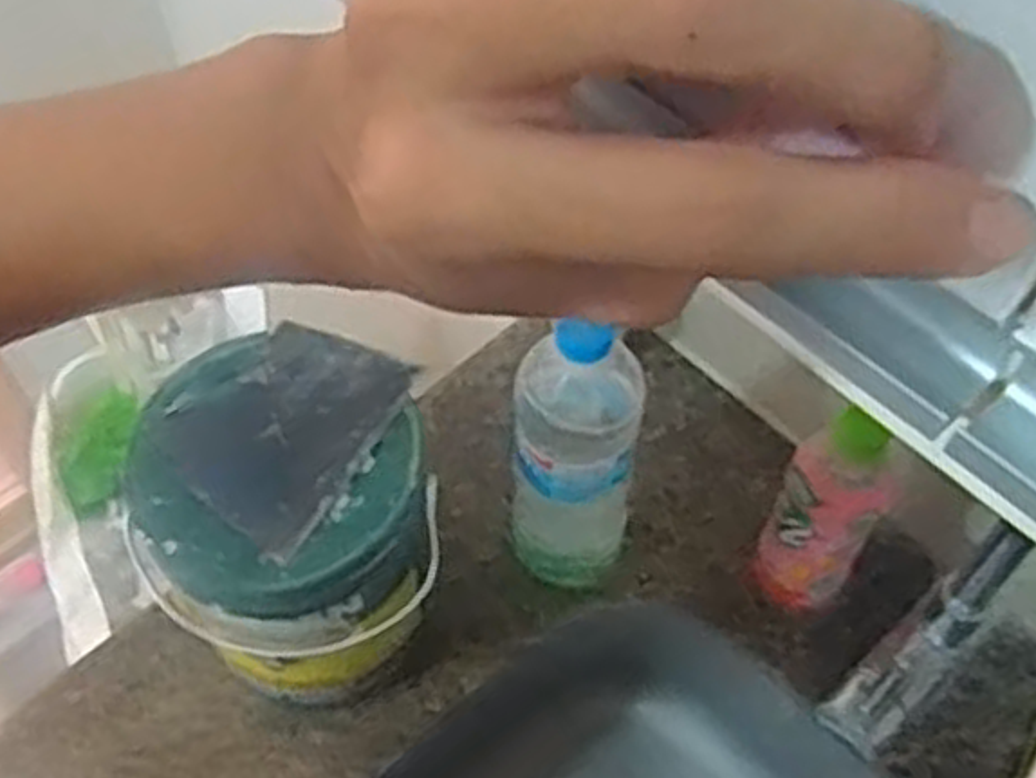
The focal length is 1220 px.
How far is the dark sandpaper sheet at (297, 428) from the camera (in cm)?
74.4
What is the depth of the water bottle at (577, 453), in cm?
80.7
